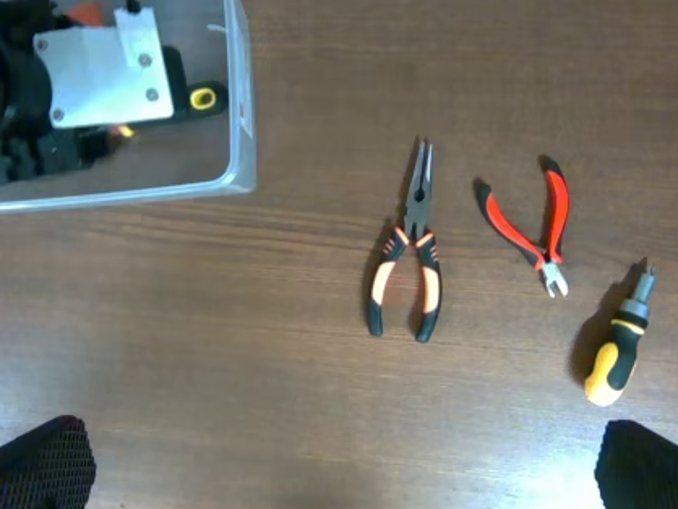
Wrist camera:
Query: Sideways, where's the pliers @ (411, 230) compared to the fingertips in centimeters?
Result: From here, 5.4 centimetres right.
Query: Along the gripper's forward direction, how far do the fingertips have left to the pliers @ (411, 230) in centimeters?
Result: Something like 33.9 centimetres.
